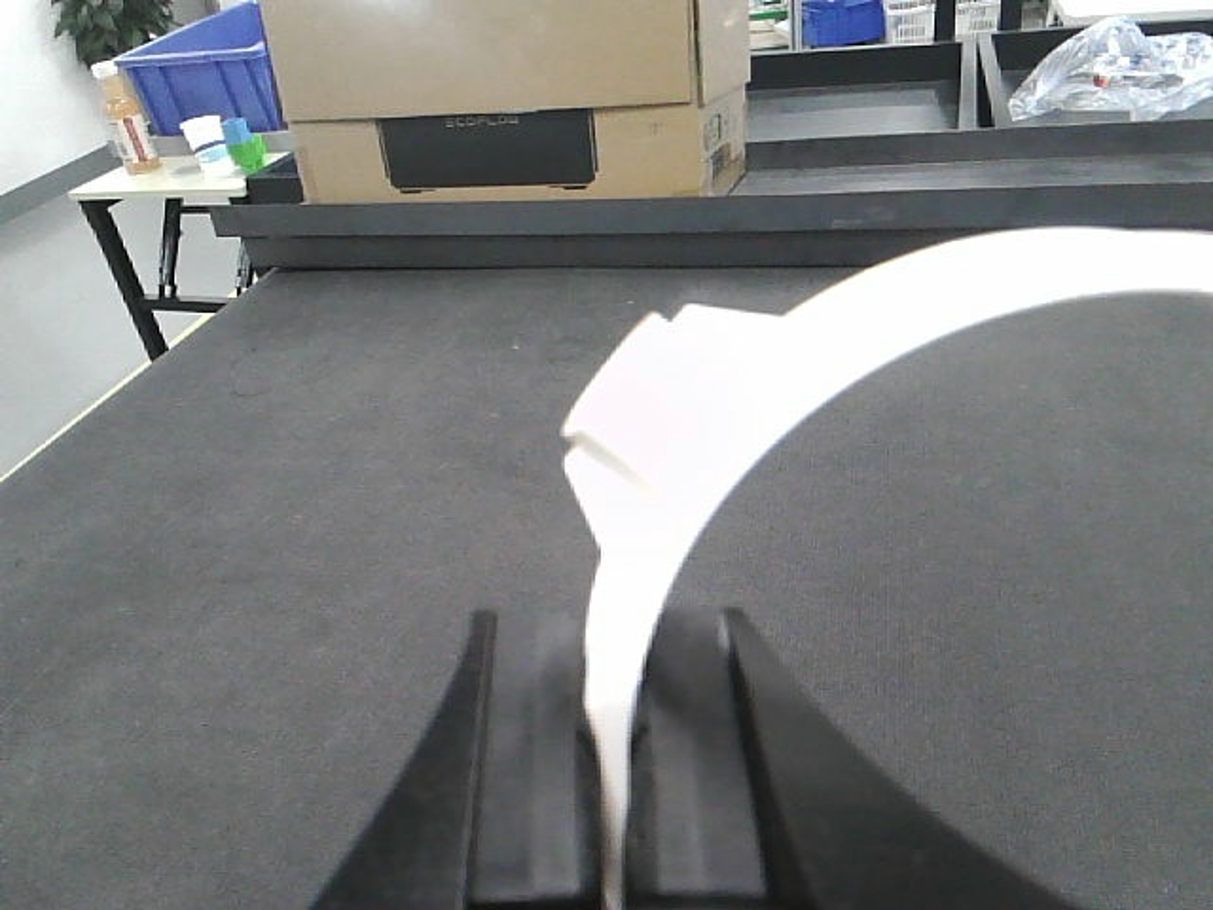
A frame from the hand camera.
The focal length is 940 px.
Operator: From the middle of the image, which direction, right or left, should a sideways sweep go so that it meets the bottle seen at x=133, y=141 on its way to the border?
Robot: Left
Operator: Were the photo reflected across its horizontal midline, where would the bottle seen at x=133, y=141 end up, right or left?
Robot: Left
